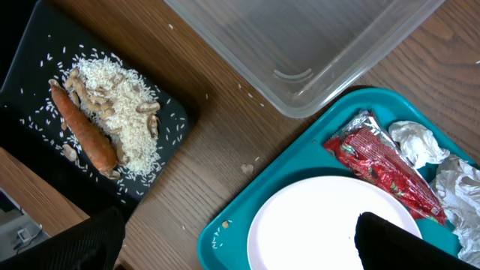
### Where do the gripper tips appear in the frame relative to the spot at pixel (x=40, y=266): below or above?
The gripper tips appear above the spot at pixel (x=40, y=266) in the frame.

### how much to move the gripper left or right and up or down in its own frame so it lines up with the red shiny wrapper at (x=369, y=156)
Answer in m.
It's 0.125 m right and 0.049 m down in the gripper's frame.

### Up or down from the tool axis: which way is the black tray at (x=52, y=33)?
To aim directly at the black tray at (x=52, y=33), the end effector must shift, in its own frame, up.

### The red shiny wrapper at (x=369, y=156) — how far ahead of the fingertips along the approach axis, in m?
Looks like 0.132 m.

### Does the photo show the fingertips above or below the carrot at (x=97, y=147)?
The fingertips appear below the carrot at (x=97, y=147) in the photo.

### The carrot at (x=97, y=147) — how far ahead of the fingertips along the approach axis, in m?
Looks like 0.181 m.

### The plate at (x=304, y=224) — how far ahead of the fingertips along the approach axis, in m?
Looks like 0.139 m.

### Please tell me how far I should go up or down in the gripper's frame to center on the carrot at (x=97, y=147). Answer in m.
The gripper's vertical error to the carrot at (x=97, y=147), expressed in its own frame, is 0.067 m down.

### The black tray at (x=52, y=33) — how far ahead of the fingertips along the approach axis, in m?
Looks like 0.255 m.

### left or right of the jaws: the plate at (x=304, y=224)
For the plate at (x=304, y=224), it's right.

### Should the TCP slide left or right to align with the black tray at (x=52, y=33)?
Left for the black tray at (x=52, y=33).

